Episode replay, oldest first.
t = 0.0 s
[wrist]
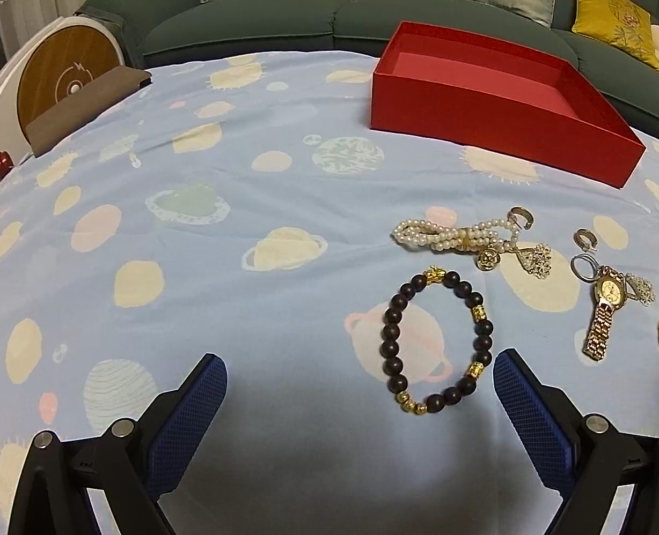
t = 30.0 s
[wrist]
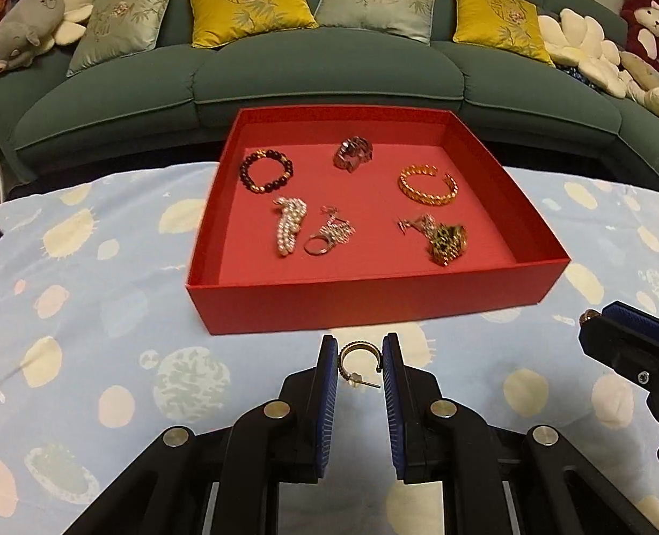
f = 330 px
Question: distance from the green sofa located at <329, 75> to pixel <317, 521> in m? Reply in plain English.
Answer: ~0.824 m

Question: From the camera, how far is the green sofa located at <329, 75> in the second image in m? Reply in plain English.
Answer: Somewhere near 0.710 m.

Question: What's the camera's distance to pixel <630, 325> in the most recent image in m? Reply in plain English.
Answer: About 0.101 m.

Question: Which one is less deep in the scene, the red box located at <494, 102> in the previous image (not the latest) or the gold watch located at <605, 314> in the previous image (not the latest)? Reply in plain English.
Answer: That would be the gold watch.

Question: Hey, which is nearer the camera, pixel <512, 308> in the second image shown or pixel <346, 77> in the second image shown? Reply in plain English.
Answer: It's pixel <512, 308> in the second image shown.

